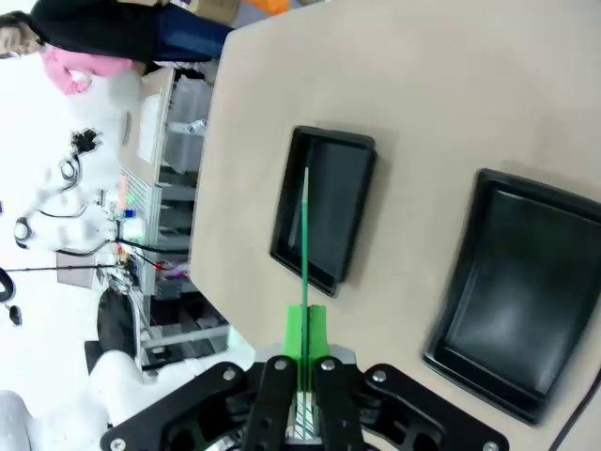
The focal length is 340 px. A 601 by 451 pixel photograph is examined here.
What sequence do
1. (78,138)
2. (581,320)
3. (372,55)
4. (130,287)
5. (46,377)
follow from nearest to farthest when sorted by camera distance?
(581,320) → (372,55) → (78,138) → (130,287) → (46,377)

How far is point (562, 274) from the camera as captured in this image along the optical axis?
222 mm

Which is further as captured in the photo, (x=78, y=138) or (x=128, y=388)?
(x=78, y=138)

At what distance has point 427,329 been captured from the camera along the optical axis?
32.6 centimetres

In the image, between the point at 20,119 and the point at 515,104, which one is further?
the point at 20,119

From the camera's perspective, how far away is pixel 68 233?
4.574 feet

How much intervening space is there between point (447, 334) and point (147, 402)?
23.36 inches

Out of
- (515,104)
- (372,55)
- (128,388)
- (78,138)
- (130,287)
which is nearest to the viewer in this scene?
(515,104)

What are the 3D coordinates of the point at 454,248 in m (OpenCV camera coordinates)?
(0.152, 0.013, 0.305)

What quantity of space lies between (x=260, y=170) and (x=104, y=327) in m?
1.61

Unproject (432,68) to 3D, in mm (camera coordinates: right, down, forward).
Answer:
(143, -180, 312)

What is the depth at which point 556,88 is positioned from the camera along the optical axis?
0.705ft

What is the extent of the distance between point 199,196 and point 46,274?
2494 millimetres

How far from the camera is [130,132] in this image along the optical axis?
77.01 inches

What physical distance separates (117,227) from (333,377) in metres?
1.75

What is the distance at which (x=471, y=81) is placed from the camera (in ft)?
0.92

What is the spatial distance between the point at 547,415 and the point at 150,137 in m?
1.78

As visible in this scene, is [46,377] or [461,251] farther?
[46,377]

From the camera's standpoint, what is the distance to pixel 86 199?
2.13m

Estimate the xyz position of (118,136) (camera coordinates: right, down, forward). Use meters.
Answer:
(-1.521, -0.824, 2.458)

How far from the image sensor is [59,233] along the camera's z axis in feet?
4.50

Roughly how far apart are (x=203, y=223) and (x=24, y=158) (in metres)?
2.45

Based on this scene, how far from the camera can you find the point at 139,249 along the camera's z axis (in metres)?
1.62
